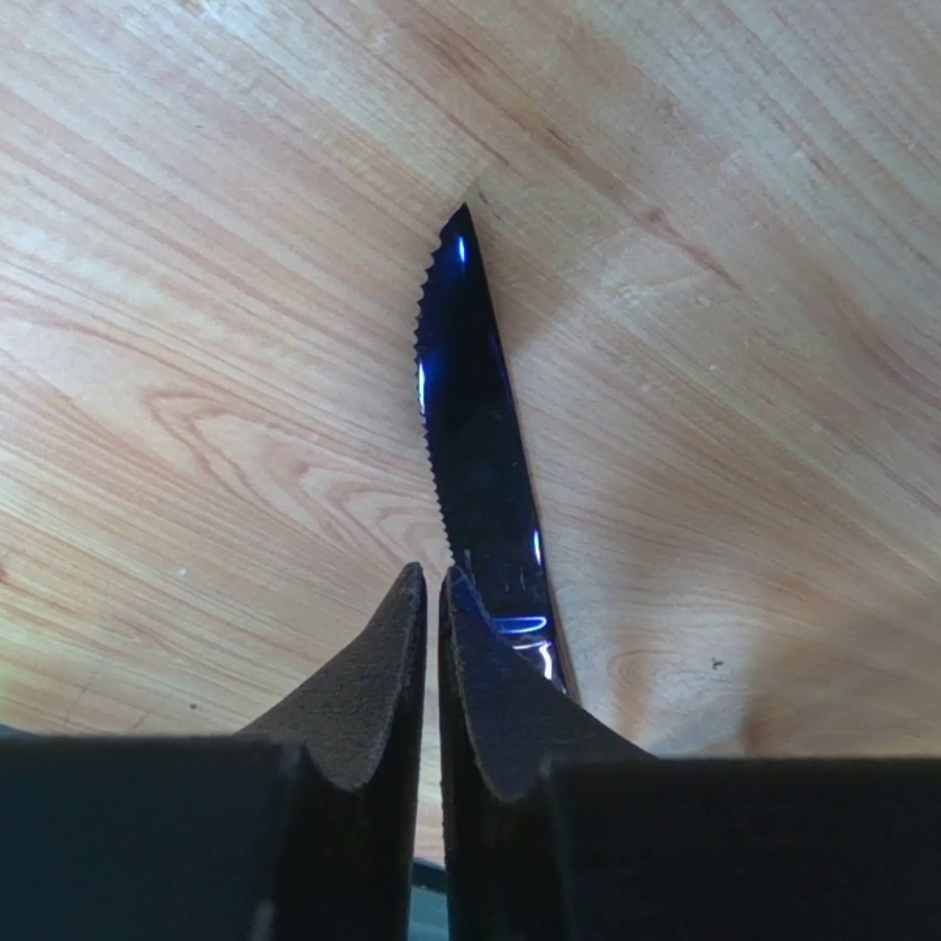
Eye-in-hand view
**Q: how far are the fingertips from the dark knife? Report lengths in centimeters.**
about 2.8 cm

